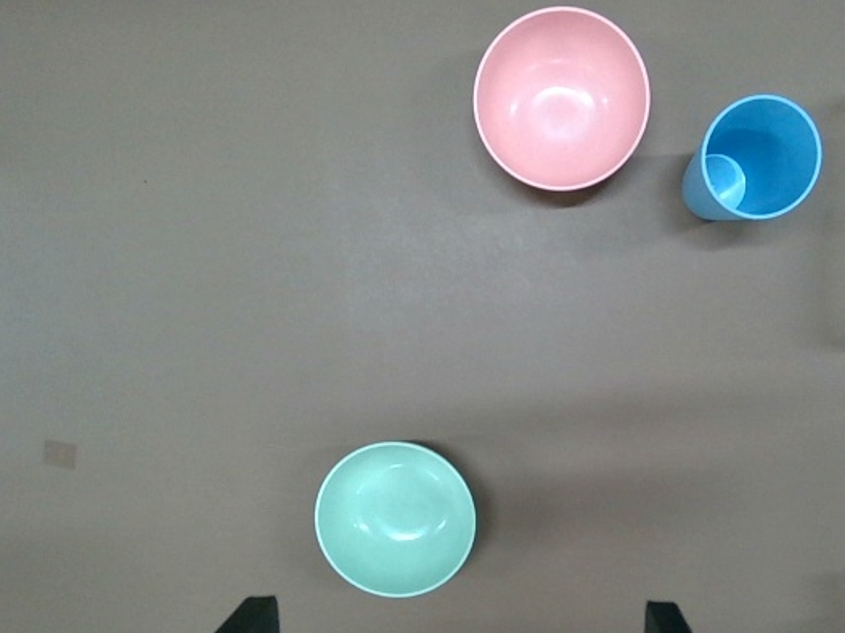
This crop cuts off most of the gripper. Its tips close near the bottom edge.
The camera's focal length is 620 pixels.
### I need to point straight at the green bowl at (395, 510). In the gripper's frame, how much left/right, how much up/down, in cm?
Move the gripper 8.8 cm left and 9.8 cm down.

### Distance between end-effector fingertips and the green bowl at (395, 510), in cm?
It measures 41.6 cm.

